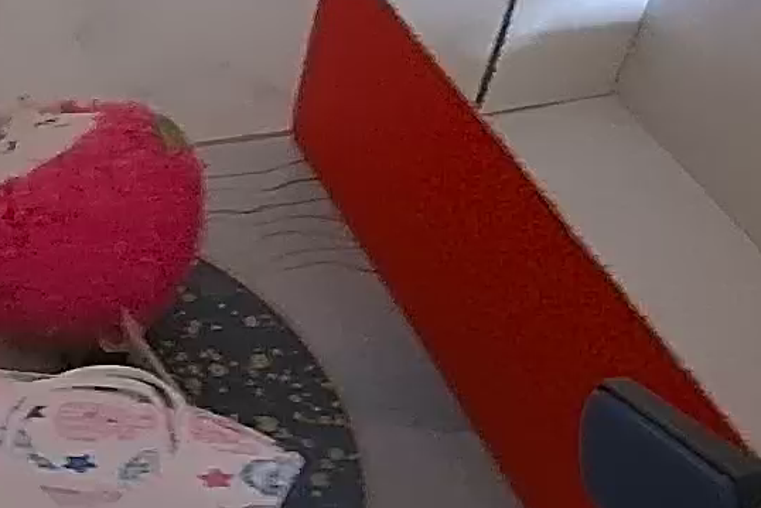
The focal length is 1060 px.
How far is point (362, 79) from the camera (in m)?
0.414
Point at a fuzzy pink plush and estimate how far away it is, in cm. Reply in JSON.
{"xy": [77, 239], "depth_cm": 32.1}
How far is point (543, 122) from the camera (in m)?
0.523
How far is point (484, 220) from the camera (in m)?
0.349
